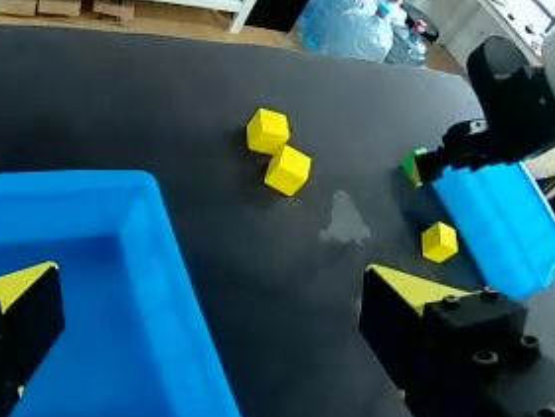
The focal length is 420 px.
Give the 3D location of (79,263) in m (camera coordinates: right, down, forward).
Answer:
(-0.132, 0.043, 0.261)

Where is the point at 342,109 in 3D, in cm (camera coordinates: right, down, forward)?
(8.7, -12.5, 52.7)

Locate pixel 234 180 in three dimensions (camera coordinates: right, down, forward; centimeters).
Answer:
(-3.9, -2.5, 37.4)

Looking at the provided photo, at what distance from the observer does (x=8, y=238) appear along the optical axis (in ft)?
0.759

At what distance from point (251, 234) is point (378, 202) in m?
0.176

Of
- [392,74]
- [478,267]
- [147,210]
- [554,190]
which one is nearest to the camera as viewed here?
[147,210]

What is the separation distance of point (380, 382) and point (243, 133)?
27.4cm

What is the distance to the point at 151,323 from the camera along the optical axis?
257mm

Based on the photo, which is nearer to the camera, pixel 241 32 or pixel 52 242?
pixel 52 242

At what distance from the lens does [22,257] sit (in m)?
0.239

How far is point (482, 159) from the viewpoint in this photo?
347 mm

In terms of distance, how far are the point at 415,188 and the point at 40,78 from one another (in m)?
0.449

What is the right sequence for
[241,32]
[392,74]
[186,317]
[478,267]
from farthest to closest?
[241,32]
[392,74]
[478,267]
[186,317]

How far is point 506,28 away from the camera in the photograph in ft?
6.778

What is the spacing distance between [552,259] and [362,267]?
364 mm

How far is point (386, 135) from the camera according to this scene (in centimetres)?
55.1

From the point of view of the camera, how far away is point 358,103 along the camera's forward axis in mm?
559

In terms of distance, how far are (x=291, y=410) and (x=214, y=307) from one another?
0.329ft

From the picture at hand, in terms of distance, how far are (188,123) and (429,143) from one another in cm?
39.0

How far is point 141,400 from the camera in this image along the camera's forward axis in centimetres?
24.1

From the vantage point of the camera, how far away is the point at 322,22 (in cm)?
187.2

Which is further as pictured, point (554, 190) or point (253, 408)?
point (554, 190)

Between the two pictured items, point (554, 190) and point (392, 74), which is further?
point (554, 190)
